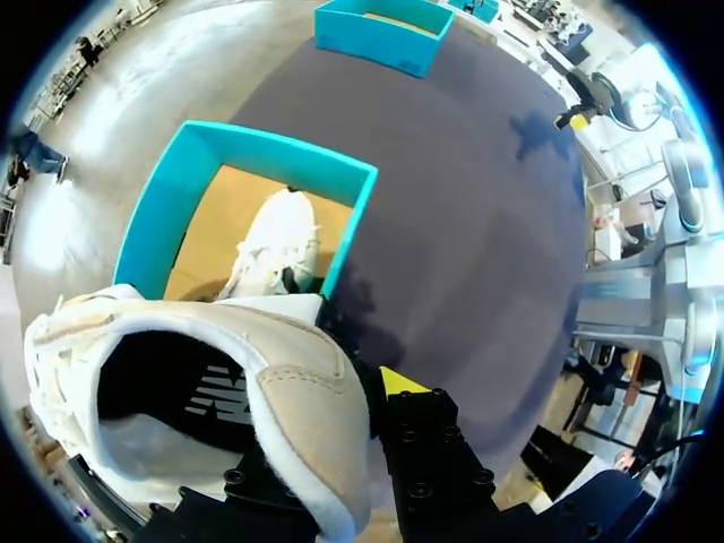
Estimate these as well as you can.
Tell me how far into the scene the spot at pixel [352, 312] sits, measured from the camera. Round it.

~38 cm

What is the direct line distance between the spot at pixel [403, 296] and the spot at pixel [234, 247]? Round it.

~29 cm

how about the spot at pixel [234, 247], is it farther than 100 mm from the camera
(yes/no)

yes

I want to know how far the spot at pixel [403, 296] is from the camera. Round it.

~39 cm

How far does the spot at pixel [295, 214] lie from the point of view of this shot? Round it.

~31 cm

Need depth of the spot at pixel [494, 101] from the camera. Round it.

~47 cm

